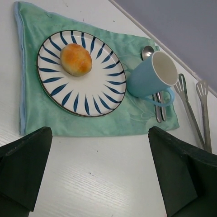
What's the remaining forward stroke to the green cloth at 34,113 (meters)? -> 0.100 m
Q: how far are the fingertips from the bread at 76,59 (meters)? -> 0.220 m
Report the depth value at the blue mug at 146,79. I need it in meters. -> 0.376 m
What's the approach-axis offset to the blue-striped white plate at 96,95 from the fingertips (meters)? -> 0.181 m
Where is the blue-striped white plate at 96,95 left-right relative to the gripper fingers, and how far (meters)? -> 0.016 m to the left
